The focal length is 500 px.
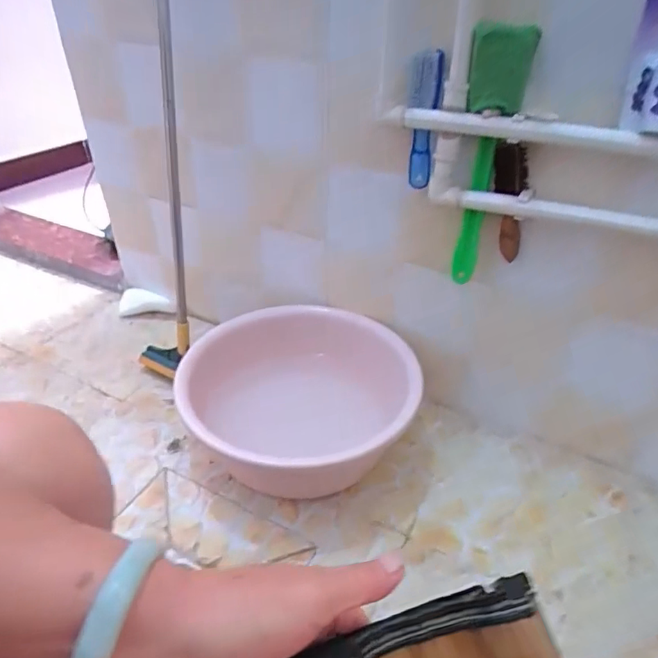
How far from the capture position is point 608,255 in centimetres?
66.8

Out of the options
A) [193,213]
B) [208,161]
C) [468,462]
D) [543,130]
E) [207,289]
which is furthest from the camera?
[207,289]

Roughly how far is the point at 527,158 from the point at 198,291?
2.566ft

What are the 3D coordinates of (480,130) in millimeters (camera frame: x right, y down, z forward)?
(196, -256, 642)

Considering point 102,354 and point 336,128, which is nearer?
point 336,128

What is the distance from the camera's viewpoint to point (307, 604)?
0.24 m

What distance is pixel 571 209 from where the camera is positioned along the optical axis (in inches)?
25.48

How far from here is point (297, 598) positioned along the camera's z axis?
236 millimetres

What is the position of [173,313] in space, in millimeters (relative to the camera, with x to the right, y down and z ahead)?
(-359, -36, 1151)

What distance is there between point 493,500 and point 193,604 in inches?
25.34

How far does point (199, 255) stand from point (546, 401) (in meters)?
0.77

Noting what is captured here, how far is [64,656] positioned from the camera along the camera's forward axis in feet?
0.73

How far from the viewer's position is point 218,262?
111.0cm

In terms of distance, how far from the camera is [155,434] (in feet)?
2.90

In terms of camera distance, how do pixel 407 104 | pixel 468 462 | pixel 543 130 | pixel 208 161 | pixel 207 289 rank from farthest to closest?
pixel 207 289 → pixel 208 161 → pixel 468 462 → pixel 407 104 → pixel 543 130

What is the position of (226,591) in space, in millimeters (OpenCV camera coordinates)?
(-49, 126, 239)

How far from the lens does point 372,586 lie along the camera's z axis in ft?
0.86

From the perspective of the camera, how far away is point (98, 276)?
1.25 metres

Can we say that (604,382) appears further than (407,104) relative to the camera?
Yes

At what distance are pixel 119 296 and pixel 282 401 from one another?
0.52 m

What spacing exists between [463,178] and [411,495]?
1.599 ft

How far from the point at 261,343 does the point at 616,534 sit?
0.65 m

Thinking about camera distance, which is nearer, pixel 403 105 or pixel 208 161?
pixel 403 105
